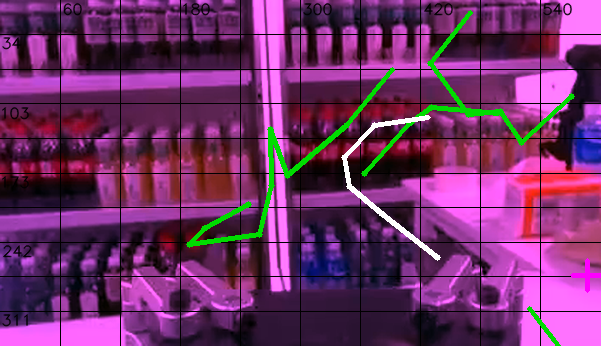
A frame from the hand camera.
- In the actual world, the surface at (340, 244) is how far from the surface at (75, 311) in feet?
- 2.5 feet
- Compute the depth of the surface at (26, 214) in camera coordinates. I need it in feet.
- 4.0 feet
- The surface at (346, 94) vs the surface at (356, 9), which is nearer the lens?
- The surface at (356, 9)
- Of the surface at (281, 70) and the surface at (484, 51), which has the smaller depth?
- The surface at (281, 70)
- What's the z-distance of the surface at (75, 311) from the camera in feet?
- 4.4 feet
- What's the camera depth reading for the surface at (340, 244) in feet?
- 4.7 feet
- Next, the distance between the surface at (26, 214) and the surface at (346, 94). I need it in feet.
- 3.4 feet
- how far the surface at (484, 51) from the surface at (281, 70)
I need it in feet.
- 2.2 feet
